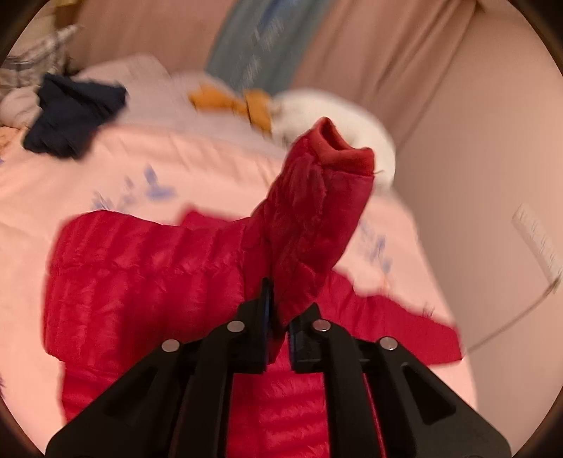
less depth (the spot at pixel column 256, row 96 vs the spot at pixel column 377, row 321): The spot at pixel column 377, row 321
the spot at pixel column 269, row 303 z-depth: 98 mm
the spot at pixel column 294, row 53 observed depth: 911 mm
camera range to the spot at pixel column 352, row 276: 459 mm
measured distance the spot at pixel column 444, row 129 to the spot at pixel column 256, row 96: 1148 mm
